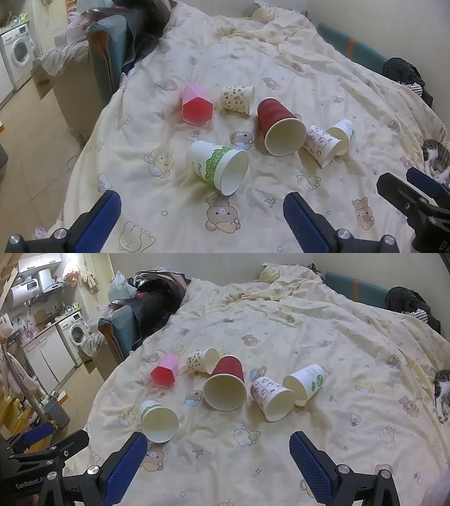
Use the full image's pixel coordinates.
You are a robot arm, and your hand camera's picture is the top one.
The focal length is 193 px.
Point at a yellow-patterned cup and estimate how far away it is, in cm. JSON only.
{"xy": [238, 99], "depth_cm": 41.5}
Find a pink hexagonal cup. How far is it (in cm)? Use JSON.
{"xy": [196, 107], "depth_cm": 38.5}
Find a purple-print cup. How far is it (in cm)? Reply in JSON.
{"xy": [320, 145], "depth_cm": 32.4}
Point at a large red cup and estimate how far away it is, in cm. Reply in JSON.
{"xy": [280, 131], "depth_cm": 33.4}
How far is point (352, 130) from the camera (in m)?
0.35
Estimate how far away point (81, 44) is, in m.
0.60
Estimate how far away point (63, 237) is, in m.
0.06
